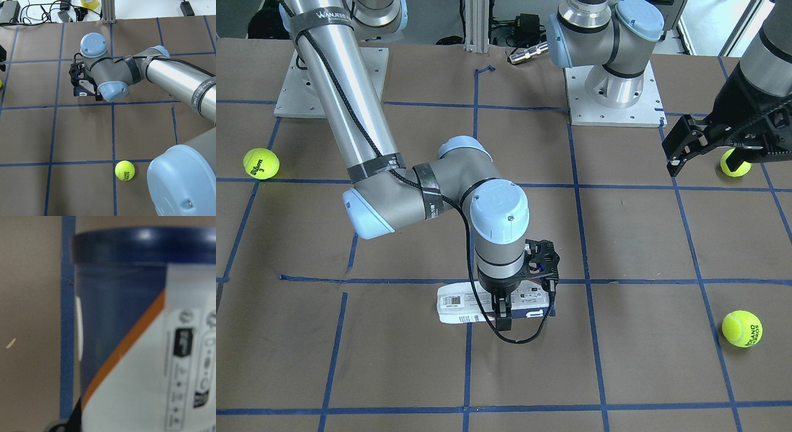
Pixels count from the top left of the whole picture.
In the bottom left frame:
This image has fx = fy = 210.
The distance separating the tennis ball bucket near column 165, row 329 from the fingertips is 10.0 cm.
